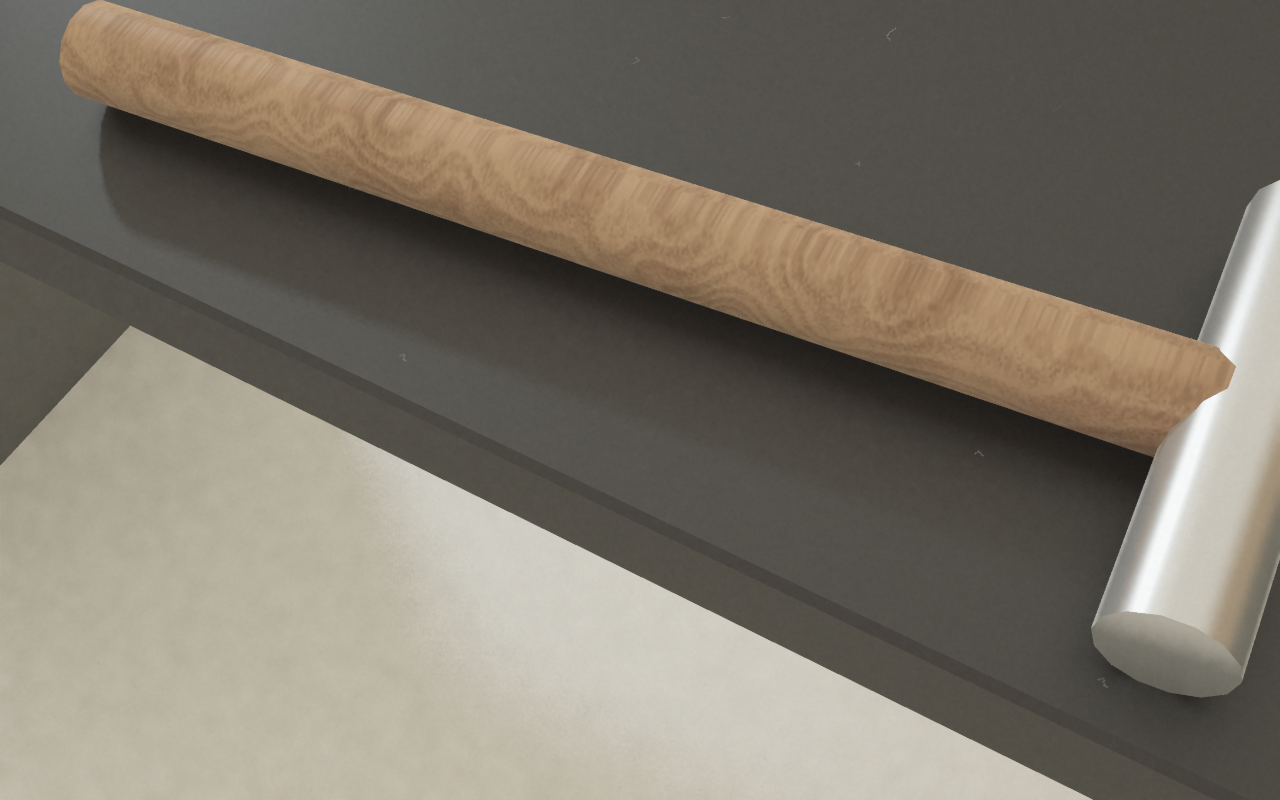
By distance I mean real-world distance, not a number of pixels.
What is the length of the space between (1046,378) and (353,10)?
21.4 centimetres

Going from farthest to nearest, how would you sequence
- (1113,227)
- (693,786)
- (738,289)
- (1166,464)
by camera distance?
(693,786) > (1113,227) > (738,289) > (1166,464)

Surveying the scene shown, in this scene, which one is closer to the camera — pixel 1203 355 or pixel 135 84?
pixel 1203 355

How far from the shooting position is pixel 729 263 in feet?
1.099

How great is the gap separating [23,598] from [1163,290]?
116.8 cm

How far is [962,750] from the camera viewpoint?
1181mm

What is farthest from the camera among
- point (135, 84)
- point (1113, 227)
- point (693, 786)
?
point (693, 786)

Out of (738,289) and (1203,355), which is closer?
(1203,355)

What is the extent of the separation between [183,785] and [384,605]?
0.668 feet

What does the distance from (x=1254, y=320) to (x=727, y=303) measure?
0.105m

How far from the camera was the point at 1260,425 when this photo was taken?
0.297m

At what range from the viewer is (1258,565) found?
0.286 metres

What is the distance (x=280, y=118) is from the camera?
0.371 metres

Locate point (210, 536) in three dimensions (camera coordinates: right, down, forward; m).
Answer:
(-0.360, 0.114, 1.339)

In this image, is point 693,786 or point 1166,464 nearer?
point 1166,464

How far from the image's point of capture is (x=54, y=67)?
1.375 ft

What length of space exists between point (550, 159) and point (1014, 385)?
0.366 feet

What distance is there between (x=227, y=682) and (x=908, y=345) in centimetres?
103.7

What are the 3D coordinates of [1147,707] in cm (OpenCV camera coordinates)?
(9.4, 5.7, 29.5)

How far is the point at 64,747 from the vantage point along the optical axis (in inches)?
48.81

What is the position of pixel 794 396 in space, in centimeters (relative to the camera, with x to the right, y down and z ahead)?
(3.3, -0.1, 34.1)

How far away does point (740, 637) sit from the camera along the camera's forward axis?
124.7 cm

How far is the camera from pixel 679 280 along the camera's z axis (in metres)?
0.342
